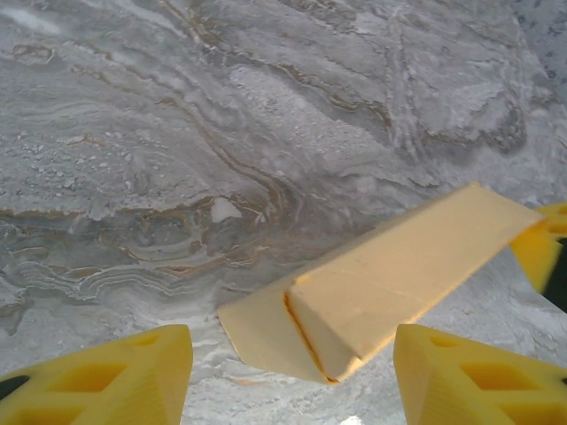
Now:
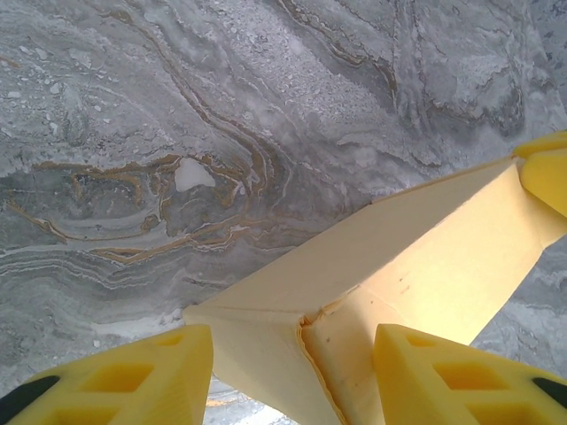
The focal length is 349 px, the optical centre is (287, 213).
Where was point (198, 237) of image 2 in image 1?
[230, 256]
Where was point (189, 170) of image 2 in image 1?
[221, 206]
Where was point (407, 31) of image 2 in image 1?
[398, 75]
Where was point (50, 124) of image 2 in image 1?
[125, 182]
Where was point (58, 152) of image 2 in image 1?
[131, 201]
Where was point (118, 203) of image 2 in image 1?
[172, 233]
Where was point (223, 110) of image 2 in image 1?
[245, 159]
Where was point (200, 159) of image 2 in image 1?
[229, 198]
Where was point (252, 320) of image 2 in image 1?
[263, 300]
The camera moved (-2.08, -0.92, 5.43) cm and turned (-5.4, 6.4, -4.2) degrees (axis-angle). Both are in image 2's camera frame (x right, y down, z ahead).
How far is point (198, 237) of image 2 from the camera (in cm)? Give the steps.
Same point in image 1: (230, 256)
Lens distortion: small
With the camera's turn undone = (230, 256) rotated by (5.4, -6.4, 4.2) degrees = (188, 218)
Disparity in y = 218 - 237 = -19 px
Pixels from centre = 218 - 213 = 5 px
Depth = (focal length * move down - pixels from centre * move ahead) / disparity = (349 * (-0.92) - 5 * 5.43) / (-19) = (-321.08 - 27.15) / (-19) = -348.23 / (-19) = 18.3 cm
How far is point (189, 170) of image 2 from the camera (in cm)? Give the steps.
Same point in image 1: (221, 206)
Lens distortion: small
With the camera's turn undone = (221, 206) rotated by (5.4, -6.4, 4.2) degrees = (181, 166)
Disparity in x = 181 - 189 = -8 px, too small to triangulate
Depth ~ 18.4 cm
